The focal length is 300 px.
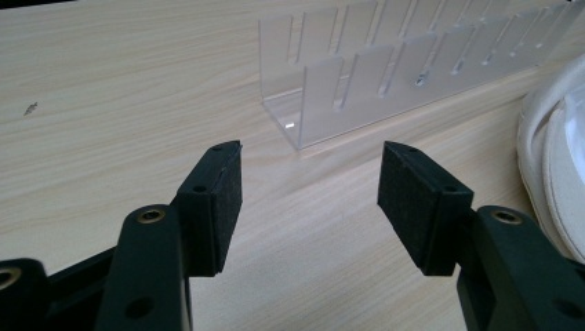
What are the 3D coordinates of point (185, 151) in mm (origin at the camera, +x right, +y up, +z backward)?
(-77, 11, -216)

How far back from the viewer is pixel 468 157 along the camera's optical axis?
0.226m

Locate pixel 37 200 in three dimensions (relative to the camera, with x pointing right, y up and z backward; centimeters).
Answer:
(-15.6, -2.1, -18.2)

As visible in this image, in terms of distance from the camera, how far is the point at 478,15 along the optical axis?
0.310 metres

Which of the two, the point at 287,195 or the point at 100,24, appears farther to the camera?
the point at 100,24

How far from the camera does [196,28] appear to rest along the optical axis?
0.339m

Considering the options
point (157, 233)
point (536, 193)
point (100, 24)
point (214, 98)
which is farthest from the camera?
point (100, 24)

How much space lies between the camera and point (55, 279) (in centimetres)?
6.4

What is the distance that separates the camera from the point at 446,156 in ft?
0.740

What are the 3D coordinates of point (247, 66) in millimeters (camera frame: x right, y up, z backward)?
(-44, 97, -292)

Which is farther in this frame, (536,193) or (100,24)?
(100,24)

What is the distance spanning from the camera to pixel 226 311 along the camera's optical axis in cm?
14.8

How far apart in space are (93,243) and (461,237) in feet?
0.595

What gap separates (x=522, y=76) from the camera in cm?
30.6

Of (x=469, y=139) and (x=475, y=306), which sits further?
(x=469, y=139)

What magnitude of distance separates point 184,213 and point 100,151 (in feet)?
0.575

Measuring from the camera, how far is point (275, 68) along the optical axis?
0.237 m

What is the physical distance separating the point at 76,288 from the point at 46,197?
158 millimetres

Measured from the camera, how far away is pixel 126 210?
7.15 inches

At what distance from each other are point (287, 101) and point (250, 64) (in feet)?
0.237

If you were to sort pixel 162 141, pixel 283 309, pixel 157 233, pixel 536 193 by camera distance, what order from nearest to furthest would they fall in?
1. pixel 157 233
2. pixel 283 309
3. pixel 536 193
4. pixel 162 141

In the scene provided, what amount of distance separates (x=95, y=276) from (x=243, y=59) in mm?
268

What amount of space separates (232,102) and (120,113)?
0.291 feet
